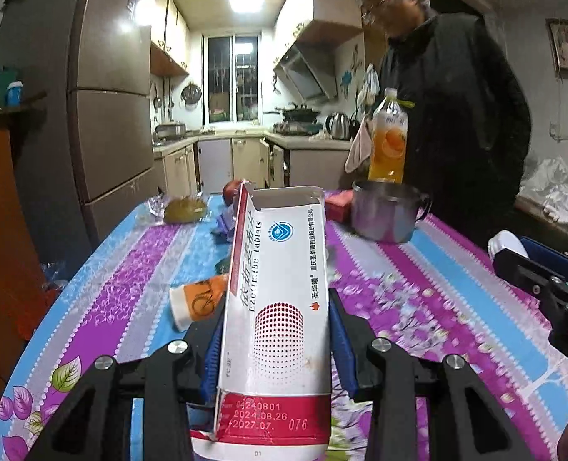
Find the flowered tablecloth and give the pixel. (Use unknown if it's out of view.)
Answer: (424, 295)
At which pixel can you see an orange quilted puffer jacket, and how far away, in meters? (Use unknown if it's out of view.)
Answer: unknown
Let me check the distance from point (439, 273) to point (243, 287).
Answer: approximately 0.354 m
